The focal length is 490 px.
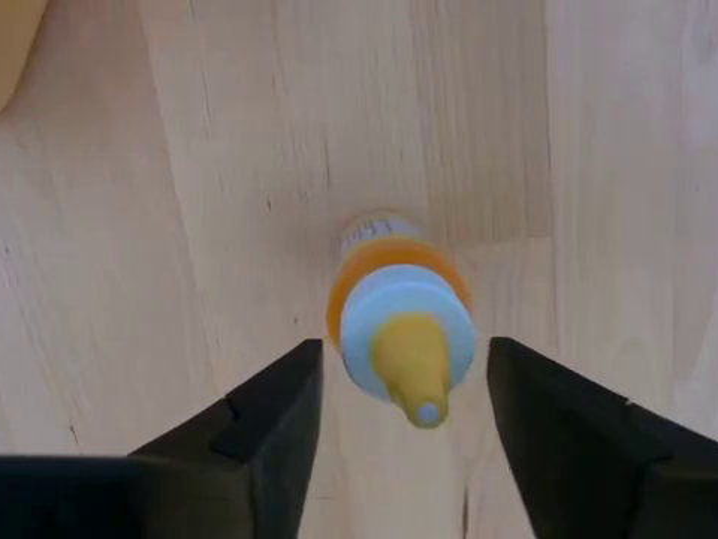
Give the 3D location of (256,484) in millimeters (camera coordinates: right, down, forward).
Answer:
(-13, 27, 61)

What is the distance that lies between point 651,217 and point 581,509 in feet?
0.494

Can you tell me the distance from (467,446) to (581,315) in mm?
71

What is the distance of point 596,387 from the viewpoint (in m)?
0.078

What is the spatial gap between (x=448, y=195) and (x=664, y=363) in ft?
0.368

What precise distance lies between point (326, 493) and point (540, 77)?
0.604 feet

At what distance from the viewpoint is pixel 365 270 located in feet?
0.339

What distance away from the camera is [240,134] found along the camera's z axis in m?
0.177

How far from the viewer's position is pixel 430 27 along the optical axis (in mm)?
170

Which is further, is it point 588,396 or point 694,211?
point 694,211

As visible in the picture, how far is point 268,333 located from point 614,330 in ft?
0.450

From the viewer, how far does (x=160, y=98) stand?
6.85 inches

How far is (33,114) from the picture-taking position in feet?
0.573

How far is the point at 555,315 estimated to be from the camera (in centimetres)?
19.2

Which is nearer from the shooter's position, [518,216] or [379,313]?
[379,313]

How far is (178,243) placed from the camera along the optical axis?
184 mm

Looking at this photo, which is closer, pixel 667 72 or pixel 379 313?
pixel 379 313

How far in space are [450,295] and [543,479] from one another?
0.035 meters

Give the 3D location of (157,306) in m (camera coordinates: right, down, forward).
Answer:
(-0.079, 0.014, 0.189)

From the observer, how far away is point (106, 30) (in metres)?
0.169

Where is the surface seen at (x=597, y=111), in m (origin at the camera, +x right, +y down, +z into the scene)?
(0.086, -0.057, 0.177)
